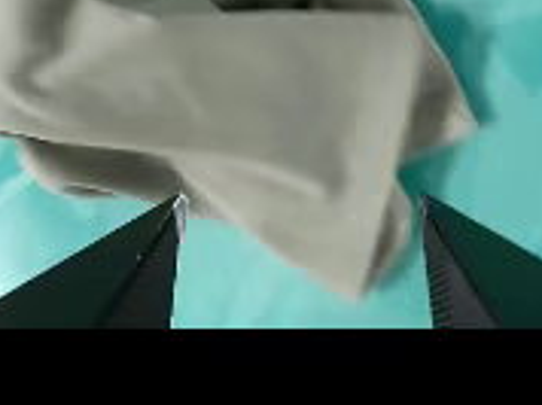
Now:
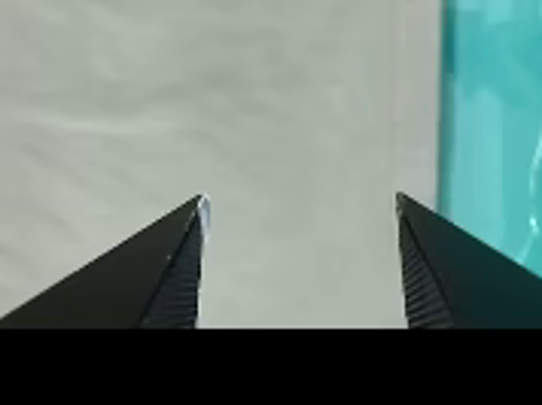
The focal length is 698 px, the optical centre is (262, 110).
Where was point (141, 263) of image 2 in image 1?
on the gripper
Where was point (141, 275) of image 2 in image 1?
on the gripper
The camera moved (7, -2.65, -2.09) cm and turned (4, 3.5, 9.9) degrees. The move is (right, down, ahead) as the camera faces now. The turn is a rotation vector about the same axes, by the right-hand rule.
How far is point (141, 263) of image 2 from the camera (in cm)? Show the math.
In image 1: it moves with the camera, so can't triangulate
Estimated depth ≈ 12.7 cm
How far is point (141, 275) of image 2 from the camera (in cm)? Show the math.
In image 1: it moves with the camera, so can't triangulate
Estimated depth ≈ 12.2 cm
